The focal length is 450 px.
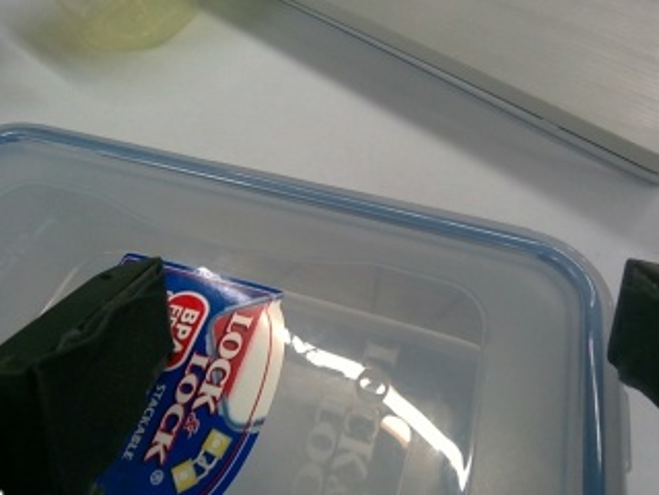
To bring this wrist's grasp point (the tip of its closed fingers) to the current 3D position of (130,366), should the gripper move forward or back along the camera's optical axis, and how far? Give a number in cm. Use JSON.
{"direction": "back", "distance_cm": 3.6}

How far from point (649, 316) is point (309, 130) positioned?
19.1 cm

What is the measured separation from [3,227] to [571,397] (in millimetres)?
256

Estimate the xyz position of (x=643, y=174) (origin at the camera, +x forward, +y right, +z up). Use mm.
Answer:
(203, 148, 34)

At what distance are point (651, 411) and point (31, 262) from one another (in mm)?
258

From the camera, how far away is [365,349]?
6.88 inches

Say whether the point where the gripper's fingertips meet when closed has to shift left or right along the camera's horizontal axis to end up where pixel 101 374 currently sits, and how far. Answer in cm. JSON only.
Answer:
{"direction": "left", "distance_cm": 4.8}

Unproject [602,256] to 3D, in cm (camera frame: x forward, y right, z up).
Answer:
(18.7, 11.7, -0.4)

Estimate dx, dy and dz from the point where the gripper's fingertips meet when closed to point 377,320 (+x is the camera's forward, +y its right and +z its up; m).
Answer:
(0.069, 0.006, -0.023)

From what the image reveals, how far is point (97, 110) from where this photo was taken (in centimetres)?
25.6

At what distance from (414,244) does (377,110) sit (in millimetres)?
88

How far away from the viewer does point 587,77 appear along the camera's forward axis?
0.227 metres

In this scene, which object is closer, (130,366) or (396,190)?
(130,366)

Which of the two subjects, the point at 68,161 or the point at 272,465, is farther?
the point at 68,161

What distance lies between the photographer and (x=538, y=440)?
6.04 inches

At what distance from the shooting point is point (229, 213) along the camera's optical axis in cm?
21.3

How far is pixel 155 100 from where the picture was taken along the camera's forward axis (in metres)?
0.259

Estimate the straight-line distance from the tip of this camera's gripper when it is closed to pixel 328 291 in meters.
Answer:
0.079

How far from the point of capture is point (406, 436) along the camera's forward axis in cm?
15.6

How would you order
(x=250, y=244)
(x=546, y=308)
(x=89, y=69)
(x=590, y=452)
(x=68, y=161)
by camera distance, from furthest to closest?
(x=89, y=69)
(x=68, y=161)
(x=250, y=244)
(x=546, y=308)
(x=590, y=452)

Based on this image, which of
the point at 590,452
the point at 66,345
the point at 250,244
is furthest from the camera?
the point at 250,244

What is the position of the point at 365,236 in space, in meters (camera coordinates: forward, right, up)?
(0.202, 0.016, 0.005)

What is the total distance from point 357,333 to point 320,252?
0.134ft

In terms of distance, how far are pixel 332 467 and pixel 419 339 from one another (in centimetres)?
5.7

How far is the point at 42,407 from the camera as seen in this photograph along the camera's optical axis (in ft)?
0.186

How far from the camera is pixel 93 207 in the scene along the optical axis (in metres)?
0.219

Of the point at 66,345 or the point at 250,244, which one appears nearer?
the point at 66,345
